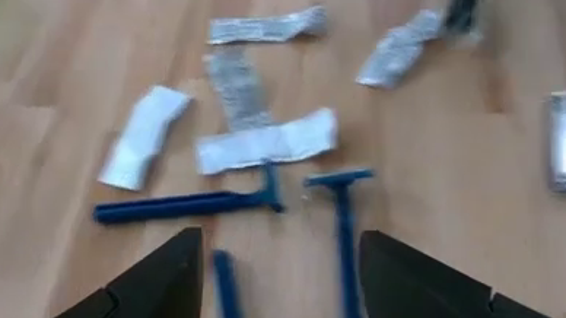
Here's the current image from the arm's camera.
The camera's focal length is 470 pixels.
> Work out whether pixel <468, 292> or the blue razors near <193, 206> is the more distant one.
the blue razors near <193, 206>
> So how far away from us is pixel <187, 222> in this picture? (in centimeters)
about 27.5 centimeters
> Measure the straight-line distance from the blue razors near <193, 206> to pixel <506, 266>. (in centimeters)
about 17.5 centimeters
